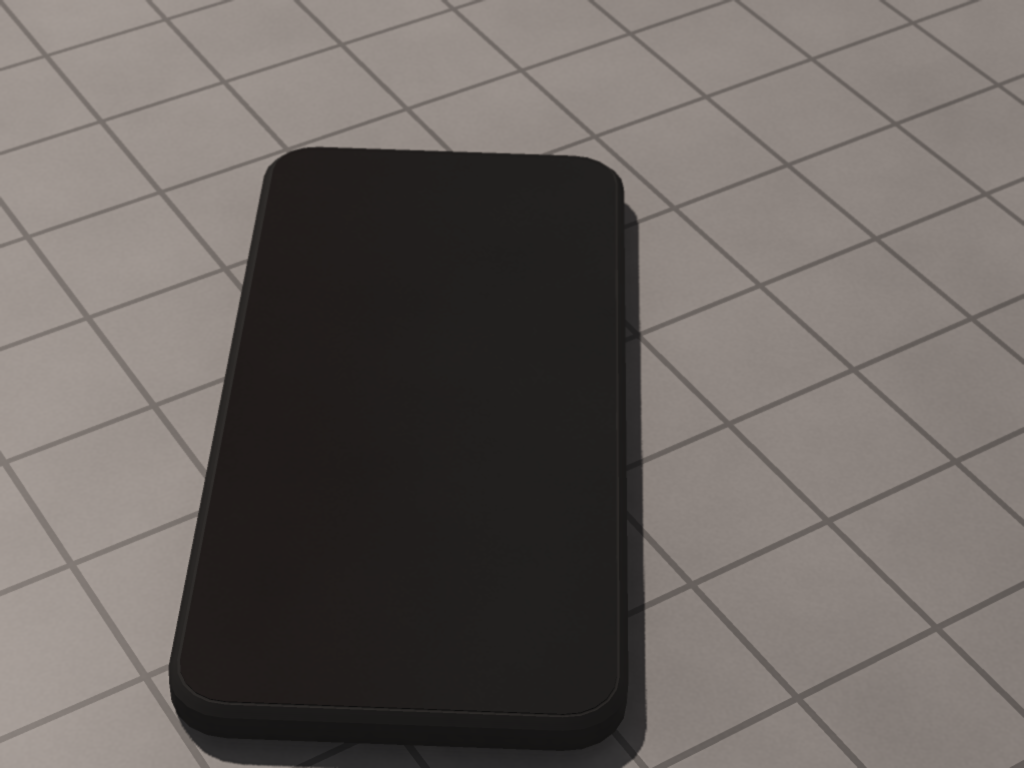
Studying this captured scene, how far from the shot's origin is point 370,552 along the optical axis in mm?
378

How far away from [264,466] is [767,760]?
10.3cm

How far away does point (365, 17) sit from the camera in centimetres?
51.7

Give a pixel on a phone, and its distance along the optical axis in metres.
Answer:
[418,460], 0.395 metres

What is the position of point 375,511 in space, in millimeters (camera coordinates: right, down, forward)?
(-24, 22, 385)

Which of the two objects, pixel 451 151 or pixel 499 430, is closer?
pixel 499 430

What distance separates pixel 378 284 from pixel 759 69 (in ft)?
0.398

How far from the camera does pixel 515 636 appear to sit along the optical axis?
364mm

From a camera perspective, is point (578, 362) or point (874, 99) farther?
point (874, 99)

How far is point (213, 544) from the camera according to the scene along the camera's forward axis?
1.242 ft

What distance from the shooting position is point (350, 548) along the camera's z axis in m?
0.378

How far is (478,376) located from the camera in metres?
0.412

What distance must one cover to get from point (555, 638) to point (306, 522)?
5.0cm

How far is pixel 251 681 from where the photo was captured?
356 mm

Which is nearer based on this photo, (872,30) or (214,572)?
(214,572)

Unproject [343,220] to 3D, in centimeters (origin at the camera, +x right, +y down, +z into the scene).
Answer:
(-3.4, -3.3, 44.6)

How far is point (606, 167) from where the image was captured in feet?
1.514
